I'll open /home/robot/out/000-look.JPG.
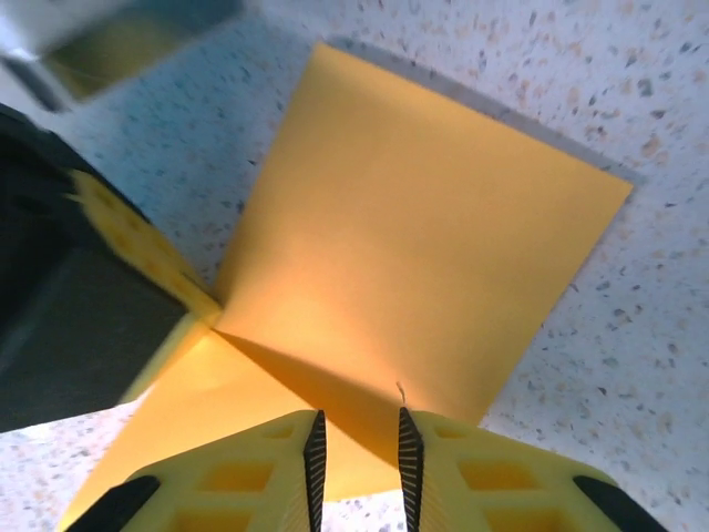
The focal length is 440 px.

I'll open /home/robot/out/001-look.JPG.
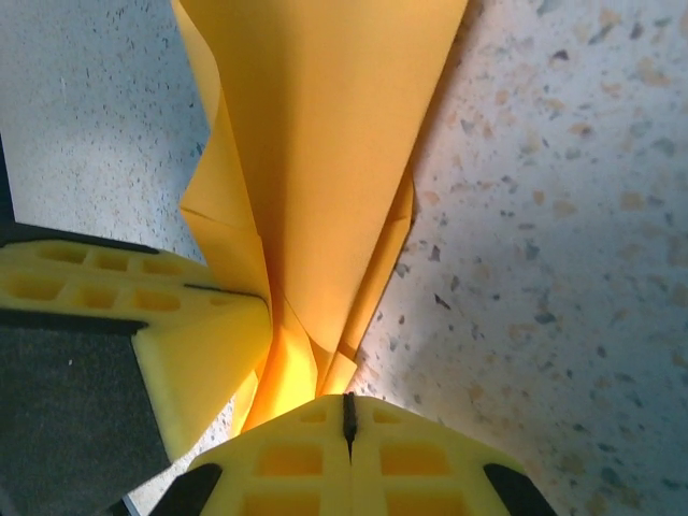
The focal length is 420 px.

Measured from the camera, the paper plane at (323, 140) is 9.5 centimetres away.
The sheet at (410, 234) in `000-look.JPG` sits 13.2 centimetres from the camera.
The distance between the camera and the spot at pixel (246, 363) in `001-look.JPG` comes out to 10.8 centimetres.
